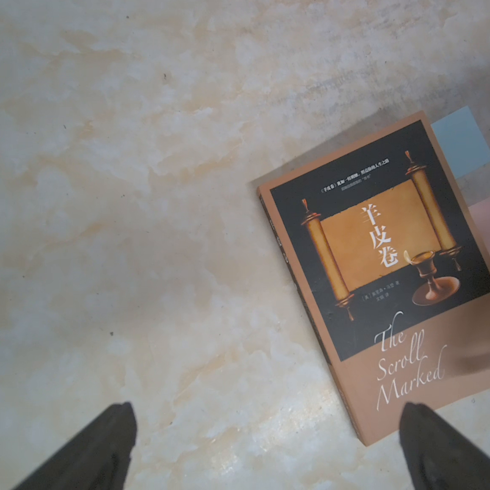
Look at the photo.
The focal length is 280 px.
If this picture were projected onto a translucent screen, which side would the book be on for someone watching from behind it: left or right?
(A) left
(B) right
A

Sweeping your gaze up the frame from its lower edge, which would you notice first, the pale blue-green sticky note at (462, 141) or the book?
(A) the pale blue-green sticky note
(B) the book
B

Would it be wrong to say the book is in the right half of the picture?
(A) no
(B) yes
A

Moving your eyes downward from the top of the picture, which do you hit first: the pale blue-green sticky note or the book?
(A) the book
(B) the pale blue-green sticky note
B

